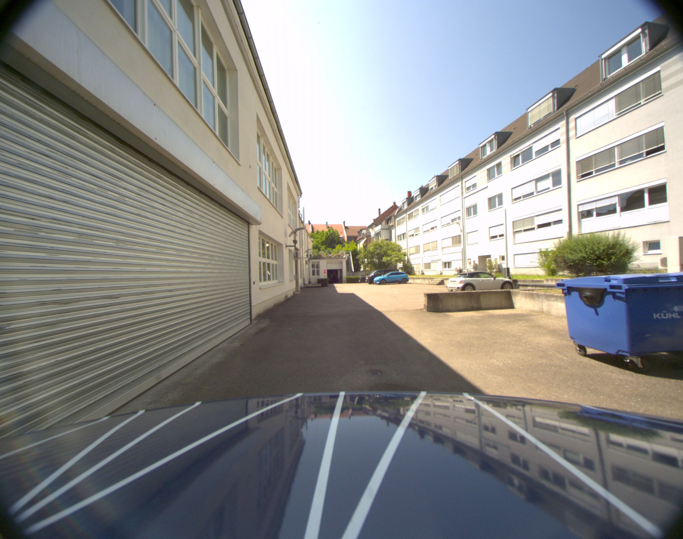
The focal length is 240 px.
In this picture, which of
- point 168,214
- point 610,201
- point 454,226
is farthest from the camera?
point 454,226

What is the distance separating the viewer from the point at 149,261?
3398 millimetres

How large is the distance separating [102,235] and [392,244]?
145ft

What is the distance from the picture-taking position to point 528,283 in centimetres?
1495

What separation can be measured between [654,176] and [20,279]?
922 inches

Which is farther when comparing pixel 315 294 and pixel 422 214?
pixel 422 214

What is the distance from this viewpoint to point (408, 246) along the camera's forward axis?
4422 centimetres

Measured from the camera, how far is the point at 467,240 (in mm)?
28415

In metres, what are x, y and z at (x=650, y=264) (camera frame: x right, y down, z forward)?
(17.32, -0.43, 13.50)

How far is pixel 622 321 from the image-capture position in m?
3.26

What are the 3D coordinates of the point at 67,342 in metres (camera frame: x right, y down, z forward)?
(-2.65, 0.68, 2.31)

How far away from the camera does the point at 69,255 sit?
2.34m

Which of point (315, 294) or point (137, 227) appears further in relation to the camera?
point (315, 294)

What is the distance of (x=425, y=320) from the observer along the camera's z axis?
7.58 metres

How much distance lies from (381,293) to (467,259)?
1613 cm

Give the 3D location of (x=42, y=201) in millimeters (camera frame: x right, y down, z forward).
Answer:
(-2682, -630, 2138)

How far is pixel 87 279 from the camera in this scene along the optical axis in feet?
8.33

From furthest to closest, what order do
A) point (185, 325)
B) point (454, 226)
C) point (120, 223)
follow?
point (454, 226) > point (185, 325) > point (120, 223)

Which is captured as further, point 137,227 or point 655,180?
point 655,180

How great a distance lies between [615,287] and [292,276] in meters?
15.3

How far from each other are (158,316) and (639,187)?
23.0 m

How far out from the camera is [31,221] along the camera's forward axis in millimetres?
2059

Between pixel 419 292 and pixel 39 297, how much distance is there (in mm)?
17252
